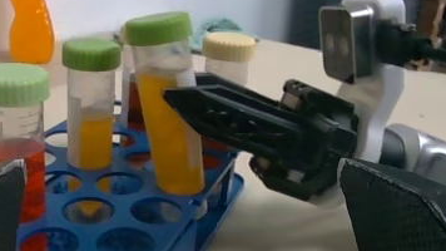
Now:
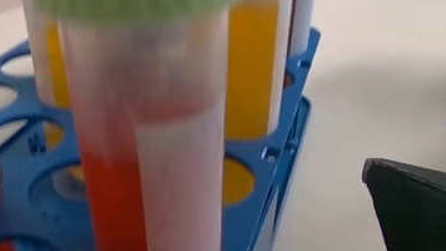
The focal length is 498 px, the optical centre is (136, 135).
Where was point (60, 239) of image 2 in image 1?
[84, 230]
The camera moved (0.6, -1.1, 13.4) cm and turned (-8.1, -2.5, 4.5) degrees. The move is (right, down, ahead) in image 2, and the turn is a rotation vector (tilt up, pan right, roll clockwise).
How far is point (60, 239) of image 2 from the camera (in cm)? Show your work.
Same point in image 1: (84, 230)
Lens distortion: small
Without the rotation = (84, 230) rotated by (8.1, 2.5, -4.5) degrees = (111, 161)
Parallax in y = 161 - 239 = -78 px
Pixels from centre = 161 - 135 = 26 px
Depth = (focal length × move down - pixels from centre × move ahead) / parallax = (498 × (-1.1) - 26 × 13.4) / (-78) = (-547.8 - 348.4) / (-78) = -896.2 / (-78) = 11.5 cm
